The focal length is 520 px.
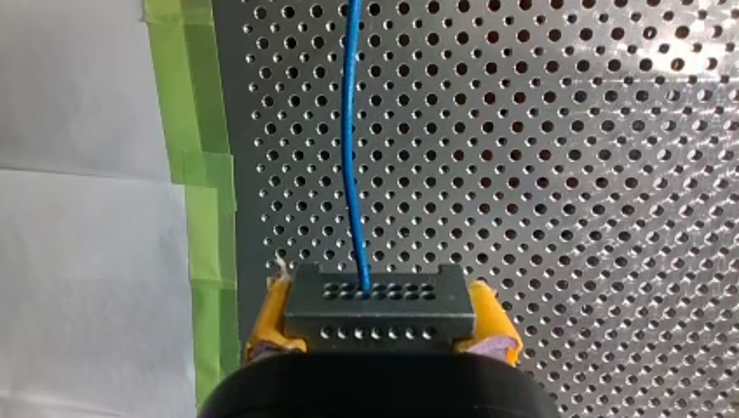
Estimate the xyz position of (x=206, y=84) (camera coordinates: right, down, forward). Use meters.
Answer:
(-0.122, -0.103, 0.390)

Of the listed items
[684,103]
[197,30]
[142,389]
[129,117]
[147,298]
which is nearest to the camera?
[684,103]

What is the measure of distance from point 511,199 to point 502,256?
0.151ft

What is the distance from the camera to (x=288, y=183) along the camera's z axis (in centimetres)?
40.6

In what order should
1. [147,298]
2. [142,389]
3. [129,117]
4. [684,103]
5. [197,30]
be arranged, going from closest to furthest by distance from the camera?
[684,103], [197,30], [129,117], [147,298], [142,389]

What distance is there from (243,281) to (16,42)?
252 mm

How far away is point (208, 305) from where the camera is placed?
1.470 feet

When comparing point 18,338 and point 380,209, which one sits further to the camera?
point 18,338

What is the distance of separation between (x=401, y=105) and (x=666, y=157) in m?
0.189

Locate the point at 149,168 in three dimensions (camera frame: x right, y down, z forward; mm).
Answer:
(-177, -44, 418)

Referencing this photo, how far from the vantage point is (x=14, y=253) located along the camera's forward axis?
470 millimetres

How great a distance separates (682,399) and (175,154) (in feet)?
1.467

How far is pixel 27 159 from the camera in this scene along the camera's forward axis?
436 millimetres

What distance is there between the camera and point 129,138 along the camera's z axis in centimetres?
41.2

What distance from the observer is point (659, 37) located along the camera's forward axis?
0.343 m

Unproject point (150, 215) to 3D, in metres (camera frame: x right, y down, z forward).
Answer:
(-0.181, -0.007, 0.432)

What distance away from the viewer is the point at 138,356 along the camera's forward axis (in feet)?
1.588

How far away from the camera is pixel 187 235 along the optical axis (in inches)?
17.02

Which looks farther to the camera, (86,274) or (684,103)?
(86,274)

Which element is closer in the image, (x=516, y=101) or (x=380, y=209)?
(x=516, y=101)

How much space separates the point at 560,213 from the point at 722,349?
16.8 centimetres

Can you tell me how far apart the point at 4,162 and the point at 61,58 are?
112 mm

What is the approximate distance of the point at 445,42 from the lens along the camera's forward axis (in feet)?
1.184
